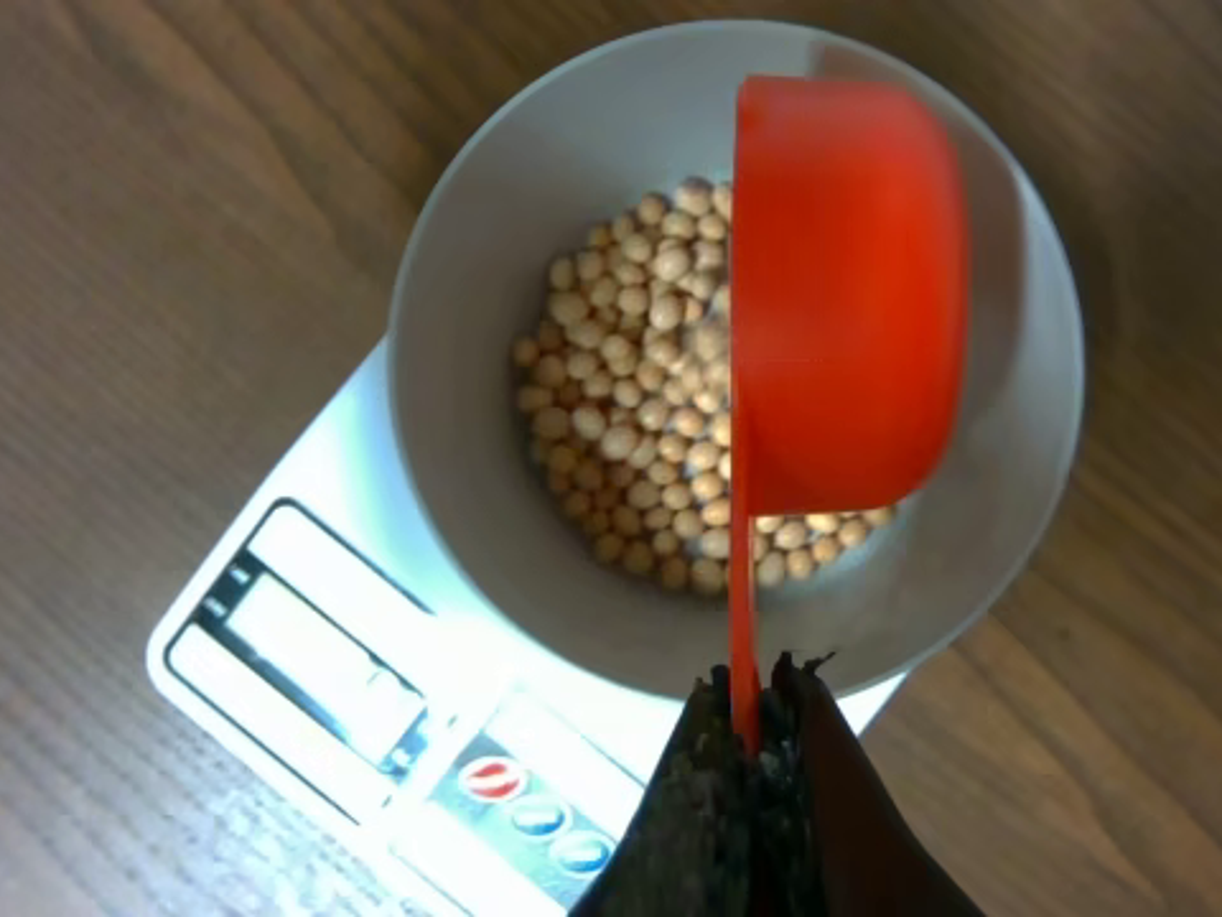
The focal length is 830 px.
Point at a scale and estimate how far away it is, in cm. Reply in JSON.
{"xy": [451, 747], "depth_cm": 20.2}
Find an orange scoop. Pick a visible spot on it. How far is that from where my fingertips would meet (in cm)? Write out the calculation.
Where the fingertips would meet: pixel (733, 758), depth ≈ 9.5 cm
Orange scoop: pixel (849, 189), depth ≈ 10.1 cm
Ahead = object depth − fingertip depth = 10.1 − 9.5 = 0.6 cm
Right of the fingertips ≈ 1.4 cm
Down from the fingertips ≈ -6.7 cm
Straight-line distance = √(ahead² + right² + down²) = √(0.6² + 1.4² + (-6.7)²) = 6.9 cm
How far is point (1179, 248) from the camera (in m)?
0.230
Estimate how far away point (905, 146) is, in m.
0.105
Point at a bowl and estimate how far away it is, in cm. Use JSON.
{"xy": [617, 128], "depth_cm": 15.7}
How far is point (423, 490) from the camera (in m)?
0.138
